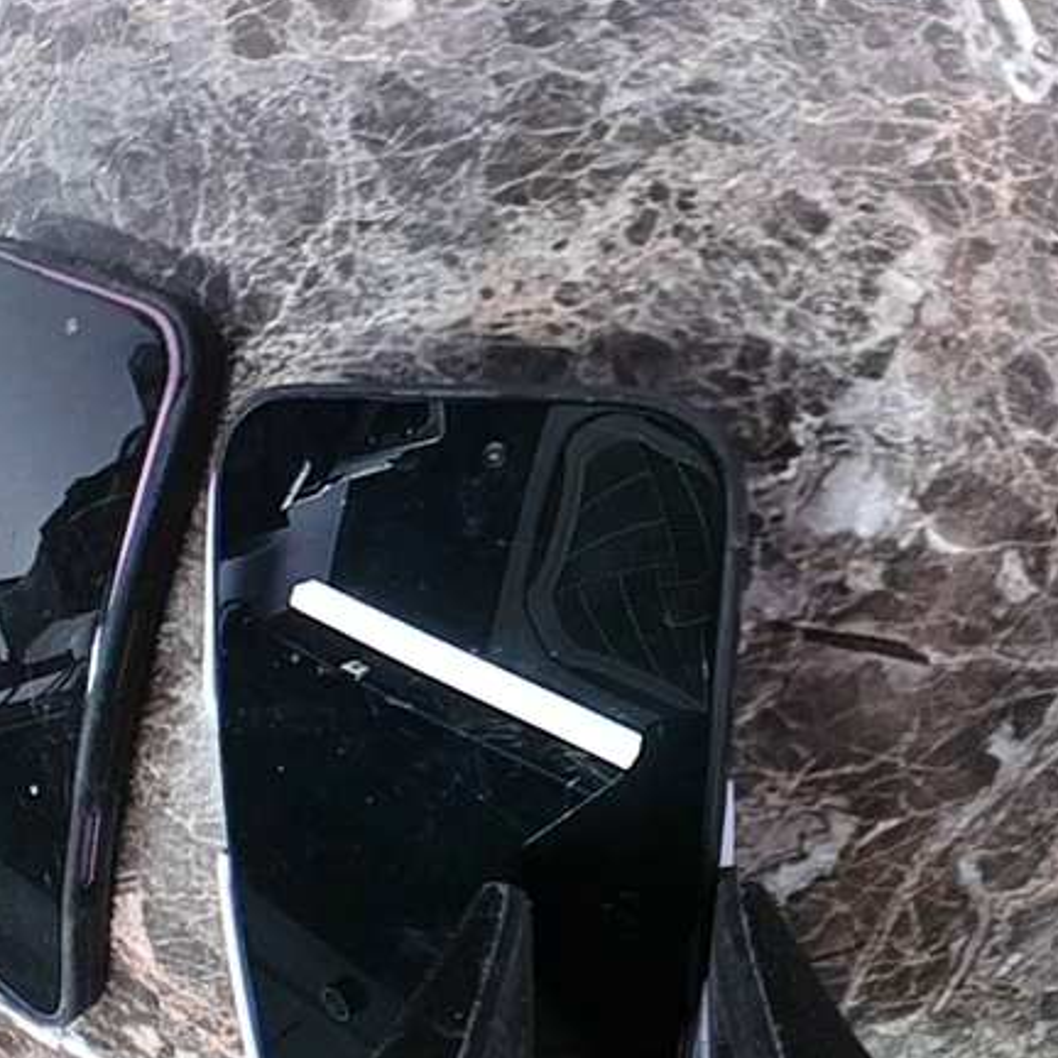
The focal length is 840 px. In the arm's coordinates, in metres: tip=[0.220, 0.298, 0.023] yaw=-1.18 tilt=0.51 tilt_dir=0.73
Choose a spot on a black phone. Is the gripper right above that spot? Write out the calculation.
Black phone: at (473, 589)
Going straight down, the gripper lands at: (620, 919)
Error right in the image ≈ -0.017 m
Error up in the image ≈ 0.042 m
Image right, in the arm's axes = (cos(yaw), sin(yaw)) = (cos(-1.18), sin(-1.18)) = (0.381, -0.925)
Image up, in the arm's axes = (-sin(yaw), cos(yaw)) = (0.925, 0.381)
Move = error right · image right + error up · image up = -0.017 · (0.381, -0.925) + 0.042 · (0.925, 0.381) = (0.032, 0.032) m
Goal = tip + move = (0.220, 0.298) + (0.032, 0.032) = (0.252, 0.330) m
Length of the move = √(0.032² + 0.032²) = 0.045 m
Lined up (within 0.02 m)? 0.045 ≥ 0.02, so no
